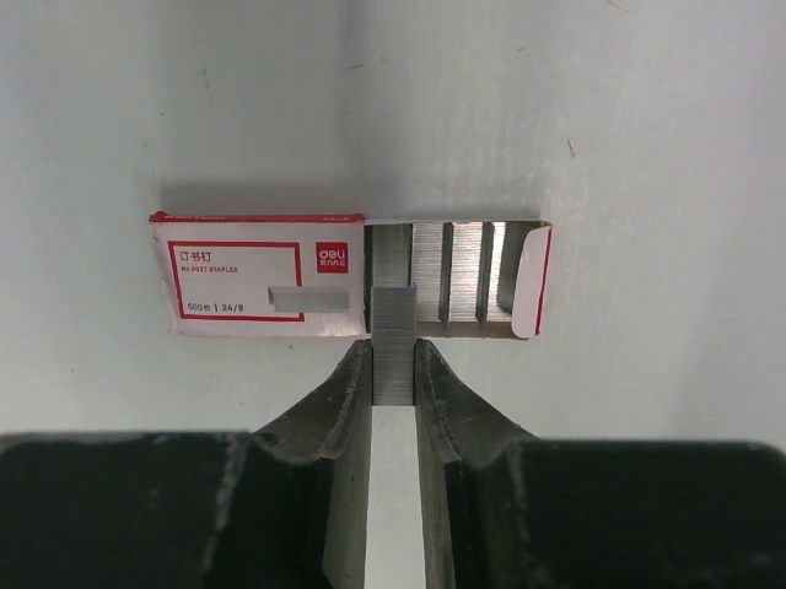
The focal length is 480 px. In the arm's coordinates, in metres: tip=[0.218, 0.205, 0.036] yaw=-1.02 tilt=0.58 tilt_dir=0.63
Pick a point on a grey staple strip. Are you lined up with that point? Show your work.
Grey staple strip: pixel (287, 300)
Going straight down, the gripper lands at: (394, 349)
Error right in the image ≈ -0.035 m
Error up in the image ≈ 0.013 m
Image right, in the arm's axes = (cos(yaw), sin(yaw)) = (cos(-1.02), sin(-1.02)) = (0.523, -0.852)
Image up, in the arm's axes = (-sin(yaw), cos(yaw)) = (0.852, 0.523)
Move = error right × image right + error up × image up = -0.035 × (0.523, -0.852) + 0.013 × (0.852, 0.523) = (-0.007, 0.037) m
Goal = tip + move = (0.218, 0.205) + (-0.007, 0.037) = (0.211, 0.242) m
Distance to move = √((-0.007)² + 0.037²) = 0.038 m
Lined up (within 0.02 m)? 0.038 ≥ 0.02, so no
